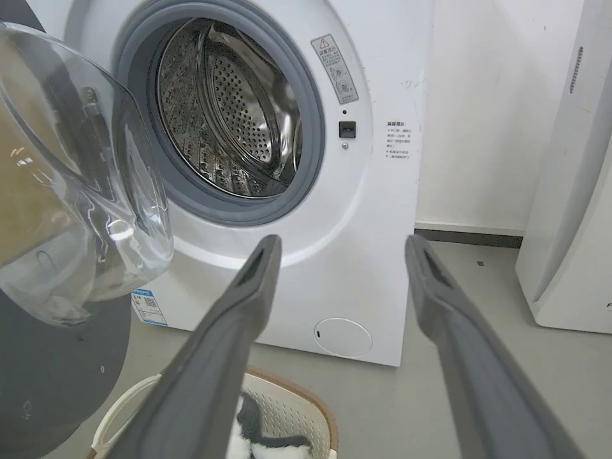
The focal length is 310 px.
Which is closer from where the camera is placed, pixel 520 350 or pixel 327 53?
pixel 327 53

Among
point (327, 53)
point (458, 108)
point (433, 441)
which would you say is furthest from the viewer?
point (458, 108)

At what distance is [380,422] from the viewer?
0.542 meters

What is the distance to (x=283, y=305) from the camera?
1.948ft

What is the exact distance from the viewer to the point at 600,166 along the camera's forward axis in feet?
1.553

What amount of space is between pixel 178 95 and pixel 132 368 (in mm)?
614

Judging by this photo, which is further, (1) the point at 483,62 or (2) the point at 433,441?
(1) the point at 483,62

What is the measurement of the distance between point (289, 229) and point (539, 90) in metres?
0.697

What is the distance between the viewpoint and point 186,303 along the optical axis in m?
0.684

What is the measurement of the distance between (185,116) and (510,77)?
79.4cm

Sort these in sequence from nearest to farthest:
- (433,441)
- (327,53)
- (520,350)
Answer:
(327,53)
(433,441)
(520,350)

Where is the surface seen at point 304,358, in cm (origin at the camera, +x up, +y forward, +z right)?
(-27.4, 67.1, -0.2)

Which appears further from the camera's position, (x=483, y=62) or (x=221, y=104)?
(x=221, y=104)

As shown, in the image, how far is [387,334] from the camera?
55.9 cm

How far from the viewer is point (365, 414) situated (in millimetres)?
557

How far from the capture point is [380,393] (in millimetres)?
587

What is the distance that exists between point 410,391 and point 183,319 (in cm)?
50.0

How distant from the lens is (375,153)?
1.292ft

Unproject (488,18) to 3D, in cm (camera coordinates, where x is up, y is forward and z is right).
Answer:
(48.3, 65.9, 41.4)

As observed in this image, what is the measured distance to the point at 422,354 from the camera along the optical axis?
2.120ft

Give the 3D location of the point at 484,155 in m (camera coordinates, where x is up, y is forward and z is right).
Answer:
(0.201, 0.807, 0.487)

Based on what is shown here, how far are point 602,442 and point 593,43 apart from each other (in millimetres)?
662

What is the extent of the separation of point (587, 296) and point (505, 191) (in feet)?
1.181
